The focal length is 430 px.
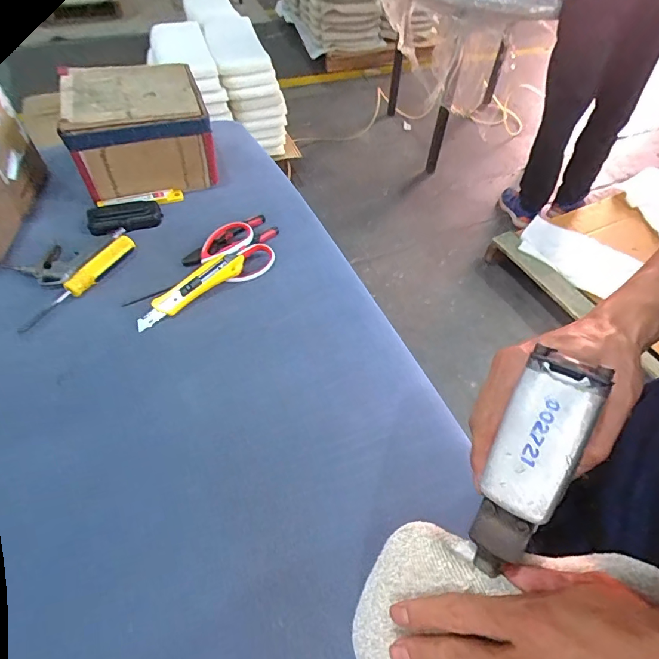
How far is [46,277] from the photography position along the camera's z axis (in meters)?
0.613

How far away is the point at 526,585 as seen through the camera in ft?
0.836

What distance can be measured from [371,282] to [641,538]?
146.2cm

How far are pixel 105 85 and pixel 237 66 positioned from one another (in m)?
1.200

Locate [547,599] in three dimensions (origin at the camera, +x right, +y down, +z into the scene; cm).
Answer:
(11.6, 14.3, 22.8)

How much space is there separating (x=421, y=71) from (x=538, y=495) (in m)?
2.716

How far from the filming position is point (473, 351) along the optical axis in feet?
5.000

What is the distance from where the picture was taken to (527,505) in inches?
9.09

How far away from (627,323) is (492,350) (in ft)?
4.385

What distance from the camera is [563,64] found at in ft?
4.847

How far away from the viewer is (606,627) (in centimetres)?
20.7

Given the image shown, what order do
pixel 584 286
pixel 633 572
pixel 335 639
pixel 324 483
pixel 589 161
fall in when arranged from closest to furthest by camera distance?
pixel 633 572 < pixel 335 639 < pixel 324 483 < pixel 584 286 < pixel 589 161

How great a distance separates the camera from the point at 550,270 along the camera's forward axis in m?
1.587

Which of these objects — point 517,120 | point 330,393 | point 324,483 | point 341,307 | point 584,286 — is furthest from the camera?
point 517,120

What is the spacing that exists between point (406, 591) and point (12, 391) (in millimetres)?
483

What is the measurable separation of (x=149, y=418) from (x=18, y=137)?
0.544 meters

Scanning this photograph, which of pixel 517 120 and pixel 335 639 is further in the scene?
pixel 517 120

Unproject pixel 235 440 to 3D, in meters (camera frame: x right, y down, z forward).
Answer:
(-0.105, 0.124, 0.480)

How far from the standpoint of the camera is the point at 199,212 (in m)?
0.732

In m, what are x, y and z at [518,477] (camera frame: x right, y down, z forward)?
(0.103, 0.080, 0.234)

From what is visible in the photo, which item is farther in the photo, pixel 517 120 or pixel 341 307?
pixel 517 120

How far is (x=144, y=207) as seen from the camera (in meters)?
0.704

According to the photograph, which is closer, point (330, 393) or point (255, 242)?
point (330, 393)
